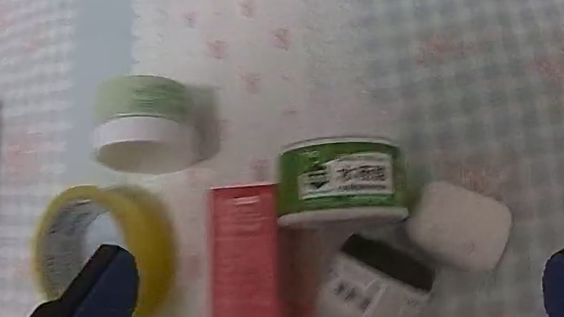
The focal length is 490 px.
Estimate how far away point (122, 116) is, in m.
0.269
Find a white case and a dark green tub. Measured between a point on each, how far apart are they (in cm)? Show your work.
White case: pixel (458, 226), depth ≈ 25.6 cm
Dark green tub: pixel (340, 183), depth ≈ 23.4 cm
Difference across the image ≈ 7.2 cm
Depth difference = 25.6 - 23.4 = 2.2 cm
Distance = √(difference across the image² + depth difference²) = √(7.2² + 2.2²) = 7.5 cm
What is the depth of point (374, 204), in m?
0.232
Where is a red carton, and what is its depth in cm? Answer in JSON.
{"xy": [250, 274], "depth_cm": 24.9}
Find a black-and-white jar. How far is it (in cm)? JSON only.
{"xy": [376, 281], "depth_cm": 22.4}
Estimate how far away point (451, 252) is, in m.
0.254
